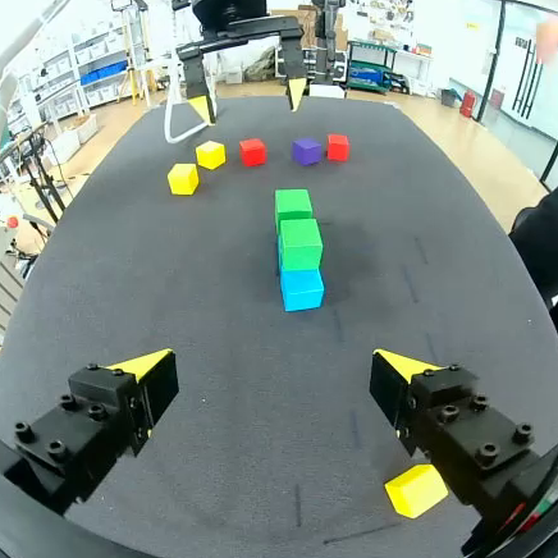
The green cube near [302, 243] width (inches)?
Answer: ~1.2 inches
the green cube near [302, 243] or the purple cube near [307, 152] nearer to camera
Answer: the green cube
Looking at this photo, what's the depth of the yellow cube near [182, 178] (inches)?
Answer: ~12.5 inches
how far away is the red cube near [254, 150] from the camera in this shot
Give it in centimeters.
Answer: ~36.1 centimeters
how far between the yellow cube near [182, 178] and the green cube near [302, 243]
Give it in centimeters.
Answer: ~20.5 centimeters
